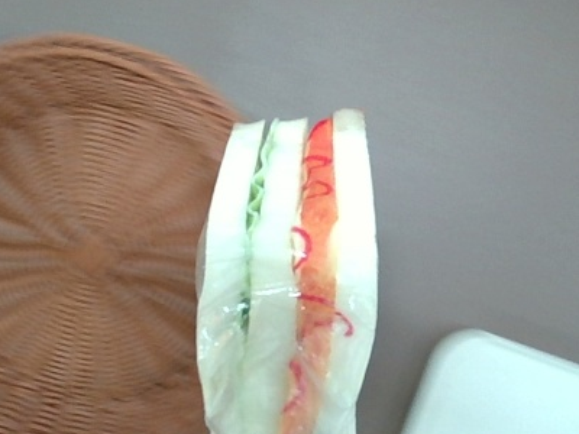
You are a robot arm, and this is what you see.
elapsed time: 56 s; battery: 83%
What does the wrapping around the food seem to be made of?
Clear plastic

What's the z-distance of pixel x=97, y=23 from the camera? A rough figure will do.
The z-distance from the camera to pixel x=97, y=23 is 43 centimeters.

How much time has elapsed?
56 seconds have elapsed.

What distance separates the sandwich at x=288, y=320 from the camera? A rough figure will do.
The range from the camera to the sandwich at x=288, y=320 is 14 centimeters.

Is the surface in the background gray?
Yes, the background surface is gray.

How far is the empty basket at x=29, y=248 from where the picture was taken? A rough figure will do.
From the viewpoint of this photo, the empty basket at x=29, y=248 is 42 centimeters away.

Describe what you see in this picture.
A wrapped sandwich with white bread and green and red-orange fillings is in the middle of the view. A round brown woven item is on the left, and part of a white object with a rounded corner shows at the lower right. The surface behind them is plain gray.

